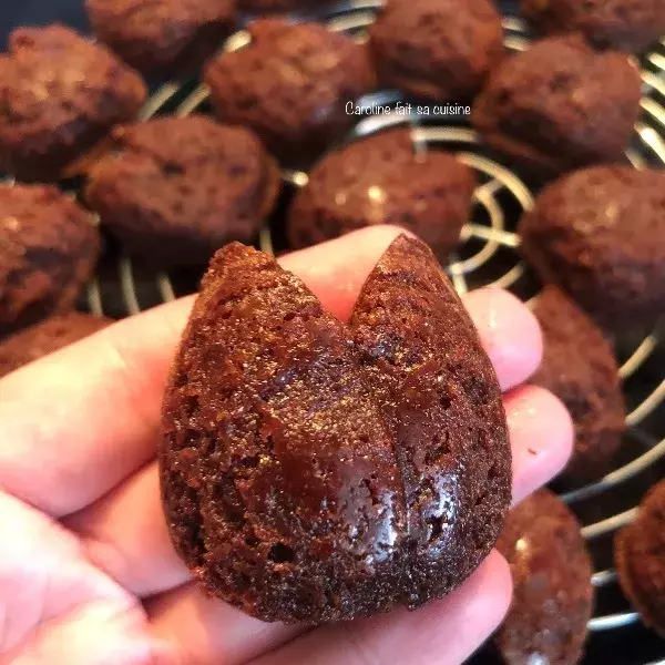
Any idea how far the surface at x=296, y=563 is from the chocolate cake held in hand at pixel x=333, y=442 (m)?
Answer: Approximately 0.016 m
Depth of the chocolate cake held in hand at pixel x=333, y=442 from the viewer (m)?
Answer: Approximately 0.162 m
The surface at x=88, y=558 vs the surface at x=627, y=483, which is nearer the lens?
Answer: The surface at x=88, y=558
